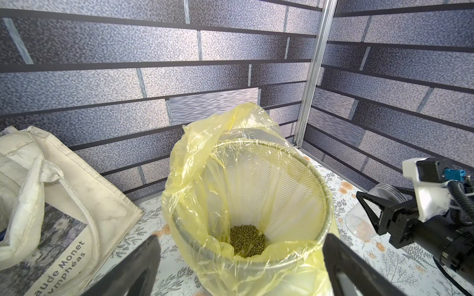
The bin located at (307, 164) lies ahead of the gripper tips, along the gripper axis, by 18.8 cm.
Relative to the jaws, the side-to-side position of the bin located at (307, 164) is 12.1 cm right.
